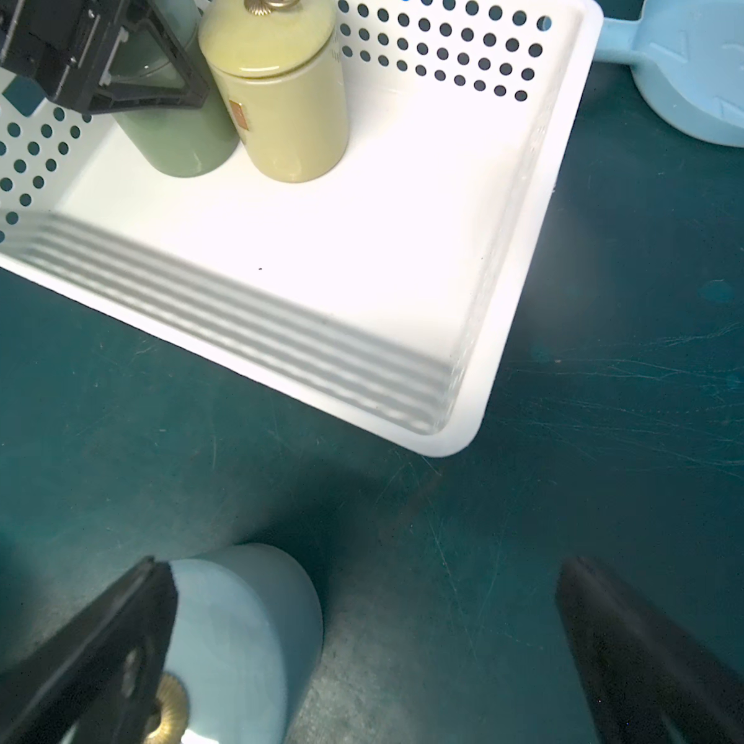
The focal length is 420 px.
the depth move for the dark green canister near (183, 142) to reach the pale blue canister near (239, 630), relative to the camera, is closer
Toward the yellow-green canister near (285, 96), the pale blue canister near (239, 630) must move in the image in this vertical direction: up.
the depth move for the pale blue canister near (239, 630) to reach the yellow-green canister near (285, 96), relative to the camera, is farther
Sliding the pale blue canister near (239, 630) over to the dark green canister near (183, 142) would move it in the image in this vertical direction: up.
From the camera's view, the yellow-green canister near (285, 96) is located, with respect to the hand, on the left.
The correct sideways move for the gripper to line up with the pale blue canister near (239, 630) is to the left.
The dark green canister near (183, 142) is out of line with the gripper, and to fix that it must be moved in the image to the right.
